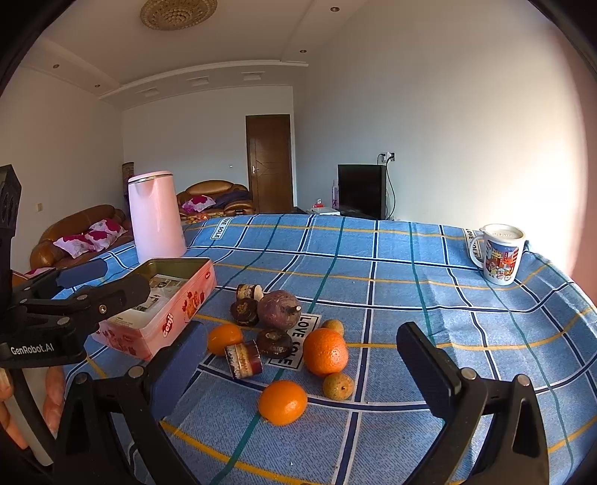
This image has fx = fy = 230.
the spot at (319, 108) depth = 2.77 m
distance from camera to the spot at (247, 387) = 0.18 m
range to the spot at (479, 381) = 0.05 m
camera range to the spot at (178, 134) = 3.44 m
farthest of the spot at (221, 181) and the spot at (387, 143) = the spot at (221, 181)
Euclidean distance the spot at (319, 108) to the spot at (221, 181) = 2.15 m
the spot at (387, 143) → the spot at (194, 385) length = 1.95 m
